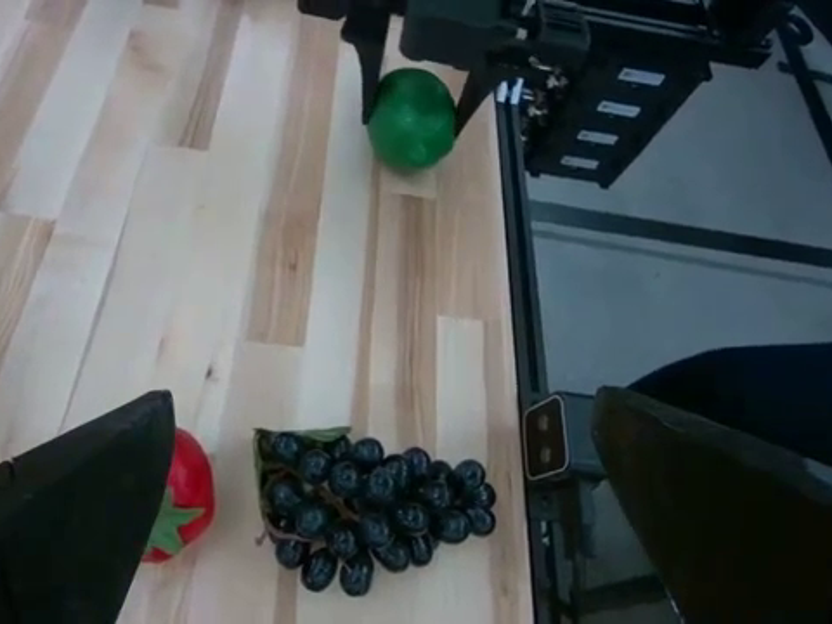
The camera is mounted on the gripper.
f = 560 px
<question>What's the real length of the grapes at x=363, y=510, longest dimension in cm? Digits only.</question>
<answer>12.2</answer>
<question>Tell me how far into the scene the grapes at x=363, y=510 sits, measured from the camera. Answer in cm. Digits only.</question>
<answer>27.4</answer>
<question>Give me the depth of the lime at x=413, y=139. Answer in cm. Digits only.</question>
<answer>40.1</answer>
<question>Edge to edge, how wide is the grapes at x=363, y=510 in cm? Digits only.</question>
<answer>6.4</answer>
